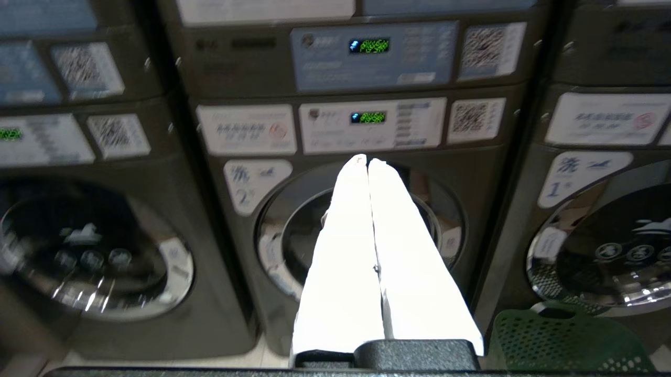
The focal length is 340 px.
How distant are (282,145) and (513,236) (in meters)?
0.62

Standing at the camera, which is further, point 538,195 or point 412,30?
point 538,195

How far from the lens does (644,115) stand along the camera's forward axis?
644 mm

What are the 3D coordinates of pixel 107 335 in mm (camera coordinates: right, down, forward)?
(-762, 479, 1147)

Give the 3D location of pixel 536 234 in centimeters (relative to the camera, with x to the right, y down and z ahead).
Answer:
(50.0, 10.5, 85.2)

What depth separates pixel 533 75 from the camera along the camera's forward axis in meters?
0.67

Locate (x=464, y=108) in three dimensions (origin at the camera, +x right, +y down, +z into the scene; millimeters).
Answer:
(252, -165, 667)

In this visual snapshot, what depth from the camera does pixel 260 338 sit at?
130.4 cm

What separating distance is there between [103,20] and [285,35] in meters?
0.30

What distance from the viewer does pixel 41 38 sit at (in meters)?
0.58

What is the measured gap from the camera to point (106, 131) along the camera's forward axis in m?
0.69

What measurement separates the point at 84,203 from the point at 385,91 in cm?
74.4

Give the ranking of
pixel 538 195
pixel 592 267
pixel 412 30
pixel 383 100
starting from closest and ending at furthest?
pixel 412 30 → pixel 383 100 → pixel 538 195 → pixel 592 267

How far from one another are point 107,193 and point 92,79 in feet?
0.92

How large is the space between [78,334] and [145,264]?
1.578ft

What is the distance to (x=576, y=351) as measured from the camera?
1078mm

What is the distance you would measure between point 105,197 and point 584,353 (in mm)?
1440

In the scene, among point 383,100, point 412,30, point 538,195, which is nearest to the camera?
point 412,30

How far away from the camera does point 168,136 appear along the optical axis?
0.73 m

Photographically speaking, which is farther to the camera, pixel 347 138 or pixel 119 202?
pixel 119 202

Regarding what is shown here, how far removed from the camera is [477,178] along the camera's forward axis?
779 mm

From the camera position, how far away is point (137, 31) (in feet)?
1.97
